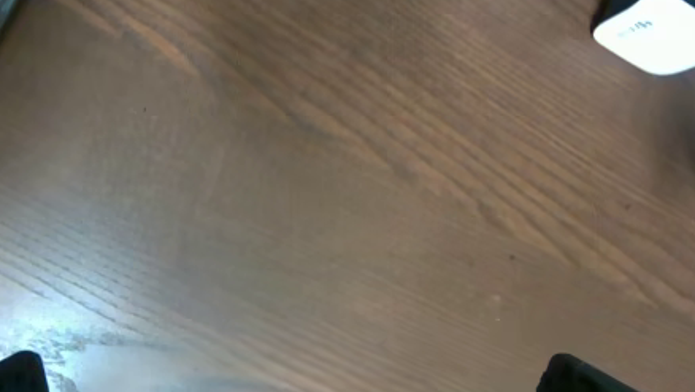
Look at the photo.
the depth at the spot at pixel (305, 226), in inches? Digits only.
15.1
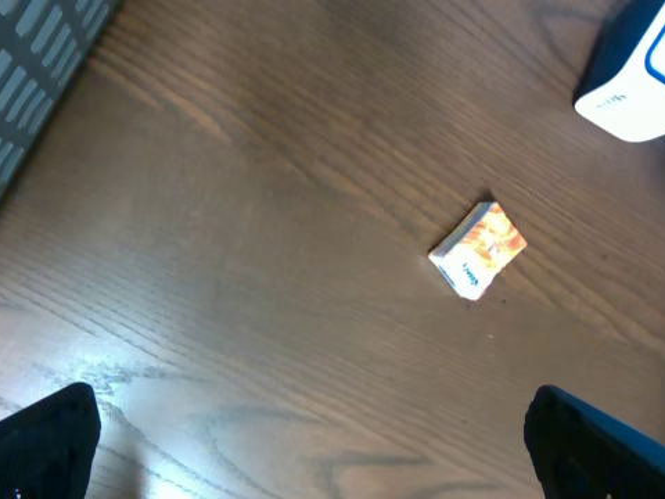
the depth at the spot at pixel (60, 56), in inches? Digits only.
11.7
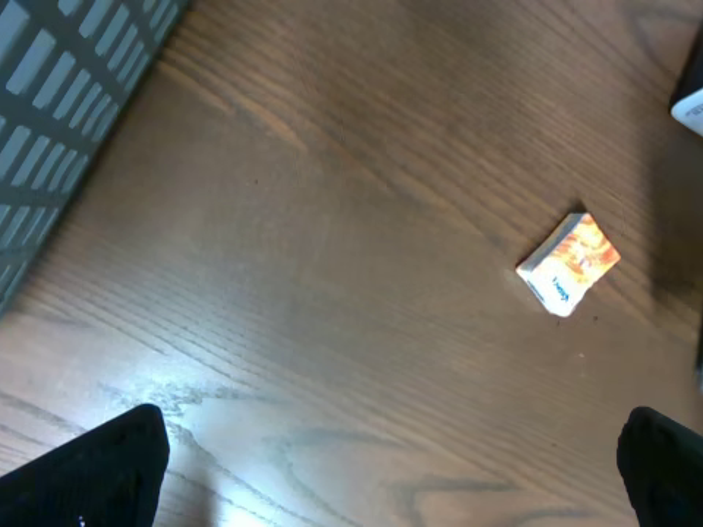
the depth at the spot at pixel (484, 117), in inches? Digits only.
15.4
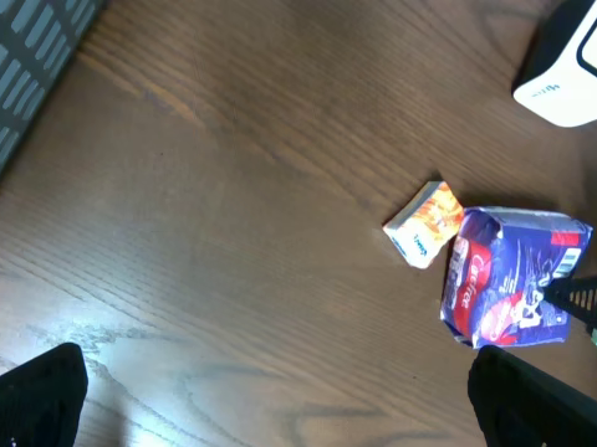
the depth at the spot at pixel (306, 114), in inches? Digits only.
15.3
